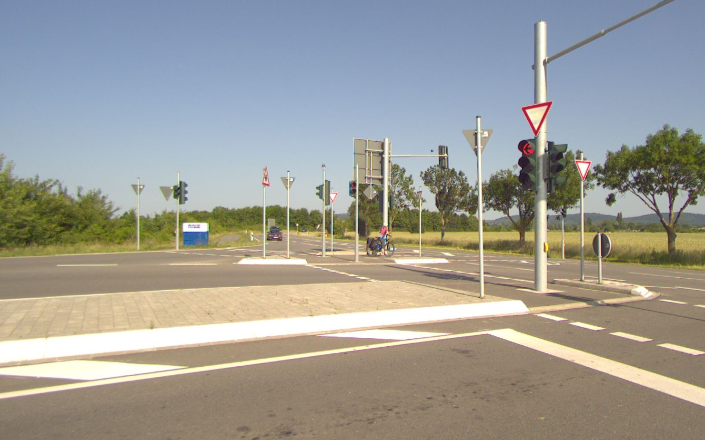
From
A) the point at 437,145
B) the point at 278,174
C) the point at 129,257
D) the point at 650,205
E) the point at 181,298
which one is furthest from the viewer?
the point at 650,205

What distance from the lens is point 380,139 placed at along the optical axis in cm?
2540

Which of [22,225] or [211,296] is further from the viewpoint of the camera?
[22,225]

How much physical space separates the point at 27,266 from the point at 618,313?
13.5 metres

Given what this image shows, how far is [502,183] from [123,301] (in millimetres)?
45054

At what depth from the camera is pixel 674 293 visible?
398 inches

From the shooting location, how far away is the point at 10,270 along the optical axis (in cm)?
1155

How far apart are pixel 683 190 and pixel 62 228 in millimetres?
45540

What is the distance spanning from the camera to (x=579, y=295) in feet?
30.5

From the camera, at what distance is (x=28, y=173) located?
33.6m

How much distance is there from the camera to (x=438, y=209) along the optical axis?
192 feet

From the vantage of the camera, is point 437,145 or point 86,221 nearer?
point 437,145

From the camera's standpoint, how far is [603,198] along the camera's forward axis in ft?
118

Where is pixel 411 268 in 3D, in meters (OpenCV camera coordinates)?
(1.99, 1.56, 15.65)

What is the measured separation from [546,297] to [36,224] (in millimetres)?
32979

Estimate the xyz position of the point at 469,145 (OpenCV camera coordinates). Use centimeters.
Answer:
(218, -132, 859)

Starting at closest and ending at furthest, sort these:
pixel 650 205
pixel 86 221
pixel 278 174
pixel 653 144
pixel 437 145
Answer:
pixel 278 174 → pixel 437 145 → pixel 653 144 → pixel 650 205 → pixel 86 221

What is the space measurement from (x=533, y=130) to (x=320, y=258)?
10.6 metres

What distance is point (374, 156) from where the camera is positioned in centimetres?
2524

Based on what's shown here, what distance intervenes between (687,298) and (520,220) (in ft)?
123

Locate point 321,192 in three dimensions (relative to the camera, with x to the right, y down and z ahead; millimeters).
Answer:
(-1427, -1238, 22324)

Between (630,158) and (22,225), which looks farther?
(630,158)

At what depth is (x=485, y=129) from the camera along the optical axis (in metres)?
8.54
